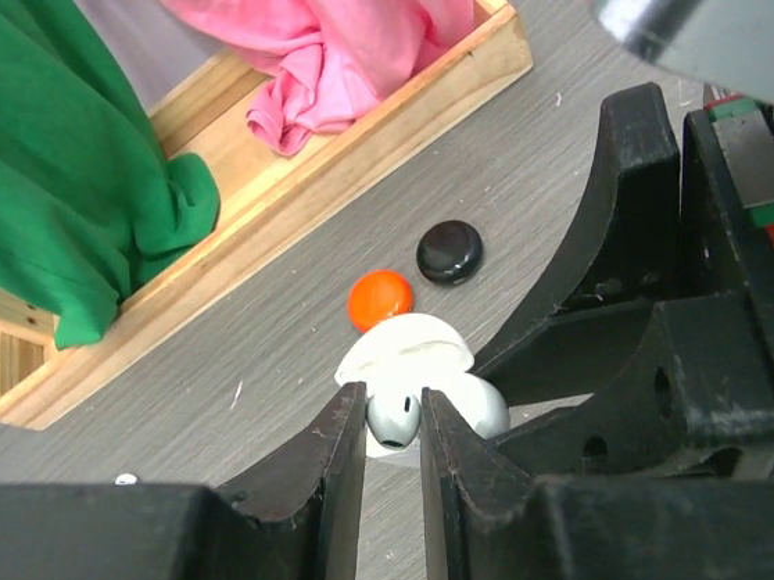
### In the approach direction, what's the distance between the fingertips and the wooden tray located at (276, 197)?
Roughly 27.5 centimeters ahead of the tips.

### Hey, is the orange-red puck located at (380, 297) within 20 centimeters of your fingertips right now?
no

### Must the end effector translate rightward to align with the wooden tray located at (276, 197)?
no

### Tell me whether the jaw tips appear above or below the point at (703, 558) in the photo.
The jaw tips appear above the point at (703, 558) in the photo.

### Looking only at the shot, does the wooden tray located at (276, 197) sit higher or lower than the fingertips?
The wooden tray located at (276, 197) is higher in the shot.

